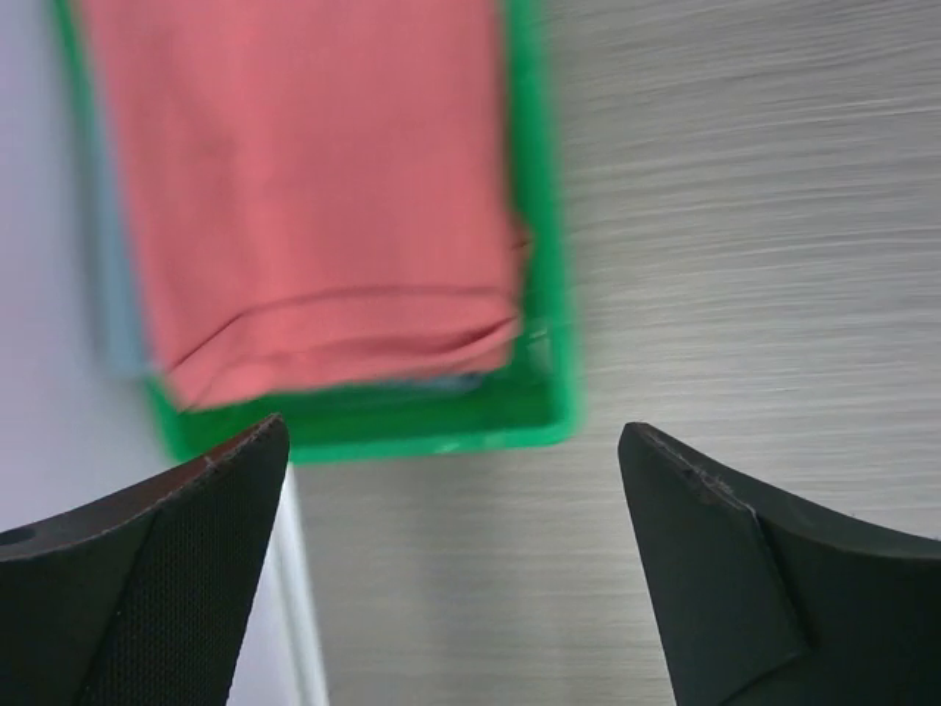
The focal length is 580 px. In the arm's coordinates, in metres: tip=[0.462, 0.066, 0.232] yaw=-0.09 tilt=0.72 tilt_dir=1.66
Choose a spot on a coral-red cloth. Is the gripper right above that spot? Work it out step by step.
Coral-red cloth: at (312, 146)
Where the gripper would land: (514, 333)
Error right in the picture ≈ -0.116 m
Error up in the picture ≈ 0.106 m
Picture right, in the arm's axes = (cos(yaw), sin(yaw)) = (cos(-0.09), sin(-0.09)) = (0.996, -0.090)
Picture up, in the arm's axes = (-sin(yaw), cos(yaw)) = (0.090, 0.996)
Move = error right * picture right + error up * picture up = -0.116 * (0.996, -0.090) + 0.106 * (0.090, 0.996) = (-0.106, 0.116) m
Goal = tip + move = (0.462, 0.066) + (-0.106, 0.116) = (0.356, 0.182) m
Distance to move = sqrt((-0.106)^2 + 0.116^2) = 0.157 m
Lined up (within 0.02 m)? 0.157 >= 0.02, so no
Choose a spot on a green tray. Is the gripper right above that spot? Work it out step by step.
Green tray: at (524, 405)
Where the gripper would land: (514, 333)
Error right in the picture ≈ 0.006 m
Error up in the picture ≈ -0.044 m
Picture right, in the arm's axes = (cos(yaw), sin(yaw)) = (cos(-0.09), sin(-0.09)) = (0.996, -0.090)
Picture up, in the arm's axes = (-sin(yaw), cos(yaw)) = (0.090, 0.996)
Move = error right * picture right + error up * picture up = 0.006 * (0.996, -0.090) + (-0.044) * (0.090, 0.996) = (0.002, -0.044) m
Goal = tip + move = (0.462, 0.066) + (0.002, -0.044) = (0.464, 0.022) m
Distance to move = sqrt(0.002^2 + (-0.044)^2) = 0.044 m
Lined up (within 0.02 m)? 0.044 >= 0.02, so no
